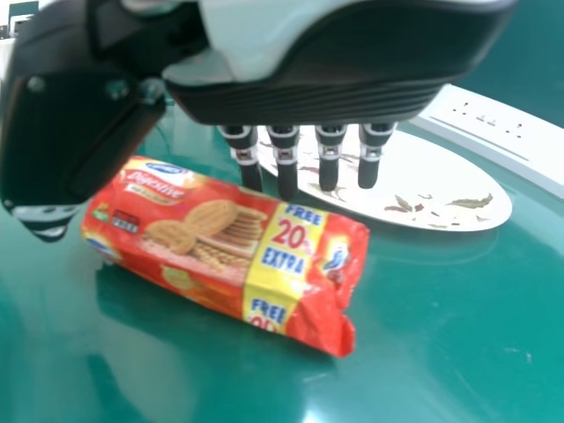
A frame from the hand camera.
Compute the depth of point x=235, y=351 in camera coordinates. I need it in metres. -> 0.142
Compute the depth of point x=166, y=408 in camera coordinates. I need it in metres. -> 0.110
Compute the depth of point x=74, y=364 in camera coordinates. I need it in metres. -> 0.114
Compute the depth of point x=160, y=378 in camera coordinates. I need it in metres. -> 0.121
